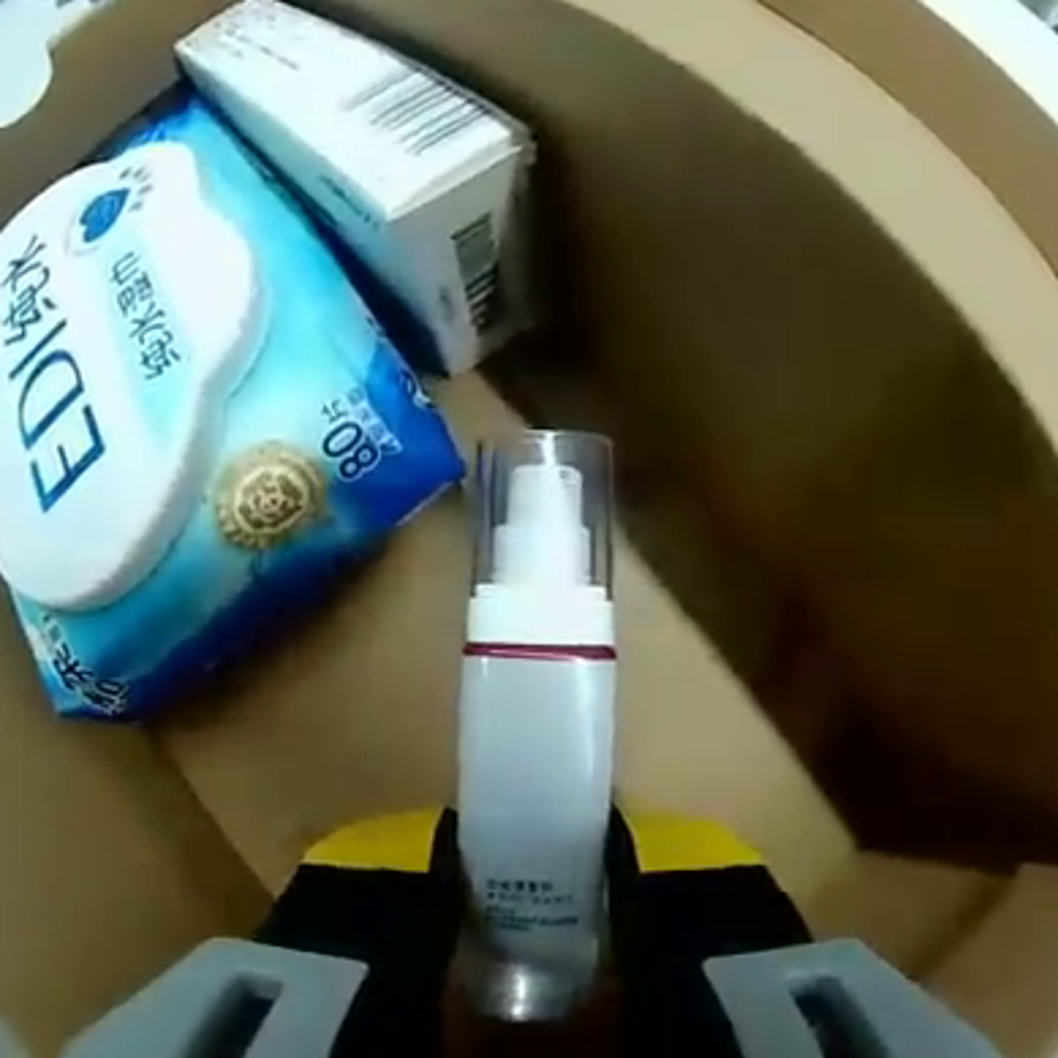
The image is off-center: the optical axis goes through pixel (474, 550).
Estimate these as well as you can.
[request] Where would the white spray bottle be in the camera's coordinate system (x right, y down, z forward)? Give x, y, z in cm.
[reply] [0.4, 1.2, 10.2]
[request] Estimate the camera-relative 3D coordinates of the blue-and-white soft wipes pack. Units: cm. Axes: x right, y down, z forward.
[reply] [-4.7, -1.9, 7.7]
